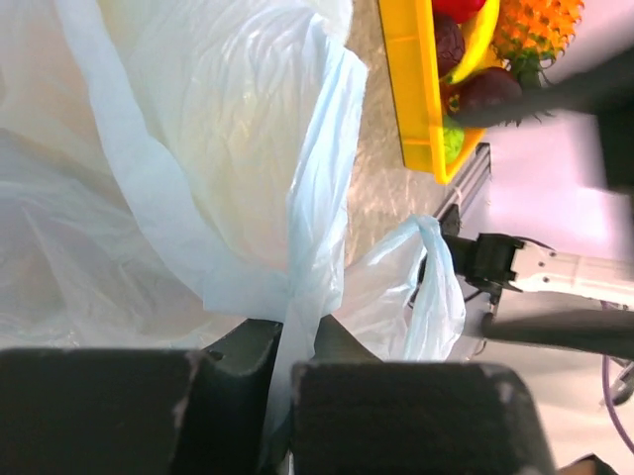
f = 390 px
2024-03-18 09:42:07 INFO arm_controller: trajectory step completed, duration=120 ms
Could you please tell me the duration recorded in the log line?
120 ms
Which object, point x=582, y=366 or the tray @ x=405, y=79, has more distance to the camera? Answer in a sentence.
Checking point x=582, y=366 against the tray @ x=405, y=79, the farther from the camera turns out to be point x=582, y=366.
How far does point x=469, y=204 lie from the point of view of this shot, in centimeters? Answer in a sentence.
Point x=469, y=204 lies at roughly 77.3 cm from the camera.
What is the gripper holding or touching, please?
A thin, whitish plastic bag
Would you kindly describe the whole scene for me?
A black gripper is pinching a thin, whitish plastic bag that fills much of the left side of the view. Near the top right, a yellow-orange bin holds colourful items that look like fruit, with a spiky orange item beside it. Part of a robot arm and some cables are visible on the right against a pale background.
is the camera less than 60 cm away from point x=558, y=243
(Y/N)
N.
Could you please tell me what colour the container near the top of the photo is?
Yellow-orange
